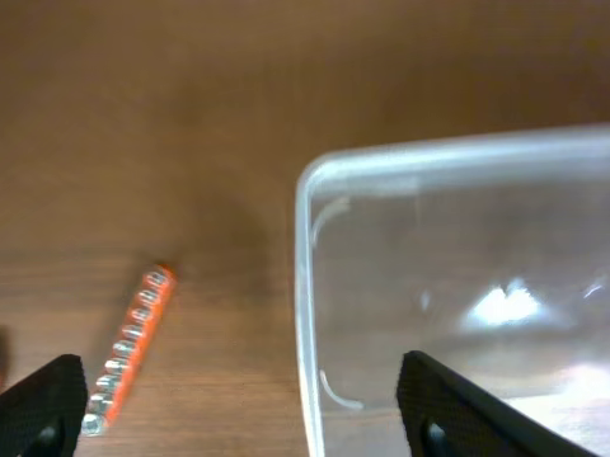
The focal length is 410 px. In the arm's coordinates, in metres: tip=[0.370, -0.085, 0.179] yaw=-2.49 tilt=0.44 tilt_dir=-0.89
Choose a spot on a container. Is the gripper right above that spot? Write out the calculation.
Container: pixel (474, 236)
Going straight down, the gripper lands at: (247, 274)
Offset right in the picture ≈ 0.160 m
Offset up in the picture ≈ 0.028 m
Picture right, in the arm's axes = (cos(yaw), sin(yaw)) = (cos(-2.49), sin(-2.49)) = (-0.795, -0.606)
Picture up, in the arm's axes = (-sin(yaw), cos(yaw)) = (0.606, -0.795)
Move = offset right · picture right + offset up · picture up = 0.160 · (-0.795, -0.606) + 0.028 · (0.606, -0.795) = (-0.110, -0.119) m
Target = tip + move = (0.370, -0.085) + (-0.110, -0.119) = (0.260, -0.204) m
Distance to move = √((-0.110)² + (-0.119)²) = 0.162 m
Lined up (within 0.02 m)? 0.162 ≥ 0.02, so no
